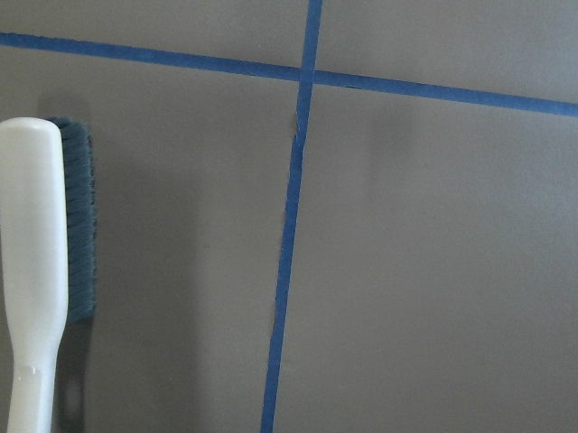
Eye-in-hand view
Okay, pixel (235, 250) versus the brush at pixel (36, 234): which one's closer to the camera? brush at pixel (36, 234)
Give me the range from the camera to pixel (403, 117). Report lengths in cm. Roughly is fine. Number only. 32
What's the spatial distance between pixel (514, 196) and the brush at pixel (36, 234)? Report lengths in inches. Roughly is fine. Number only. 14
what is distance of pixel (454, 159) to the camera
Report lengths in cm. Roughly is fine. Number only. 33
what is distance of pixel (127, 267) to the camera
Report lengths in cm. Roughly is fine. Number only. 32
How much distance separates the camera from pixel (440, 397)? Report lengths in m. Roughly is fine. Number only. 0.35
